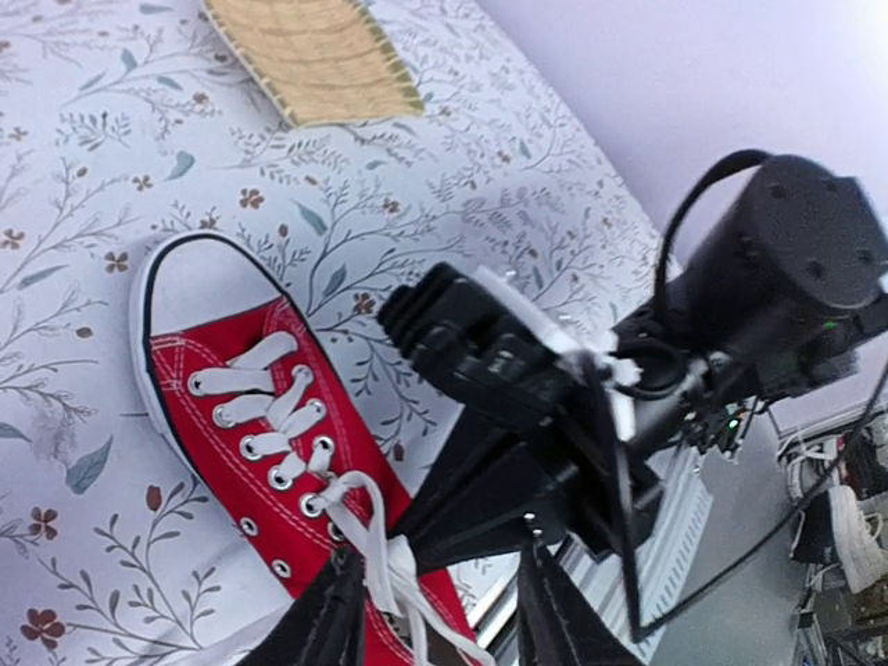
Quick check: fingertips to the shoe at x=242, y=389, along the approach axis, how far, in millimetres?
roughly 84 millimetres
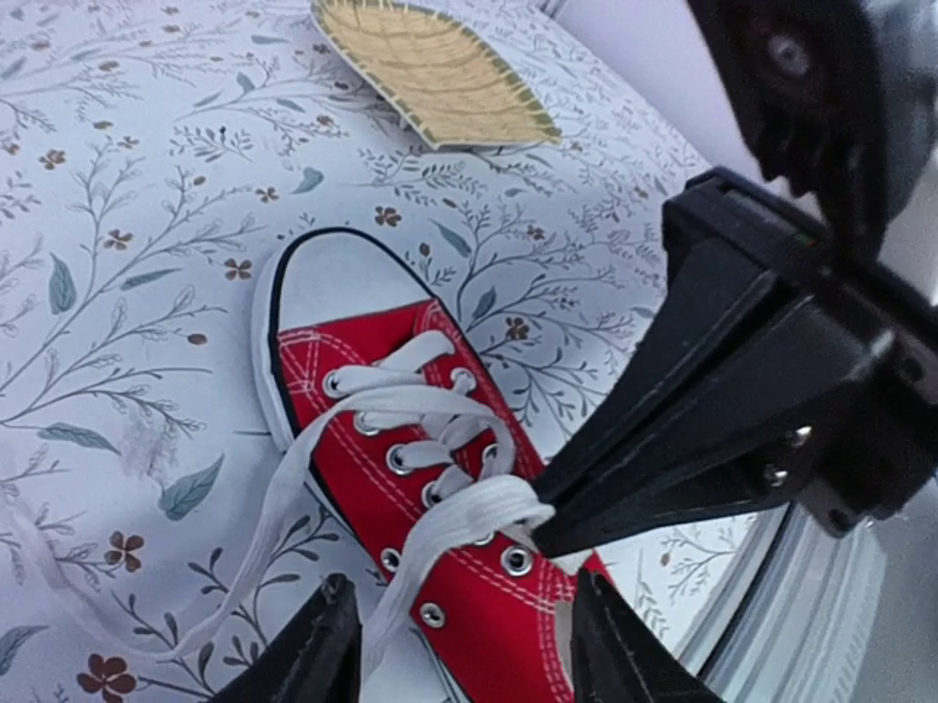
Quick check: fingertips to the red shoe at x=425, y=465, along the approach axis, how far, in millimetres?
roughly 56 millimetres
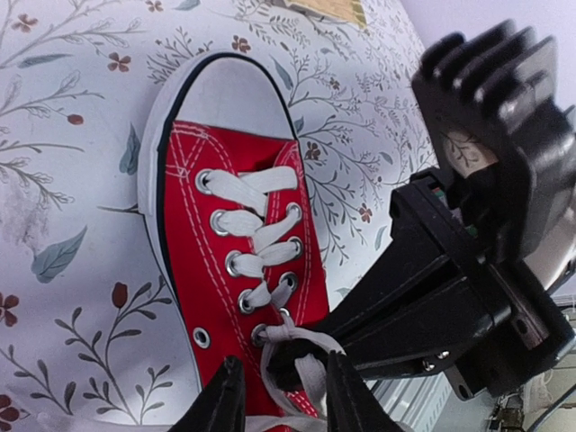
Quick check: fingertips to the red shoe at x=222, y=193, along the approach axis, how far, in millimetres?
roughly 42 millimetres
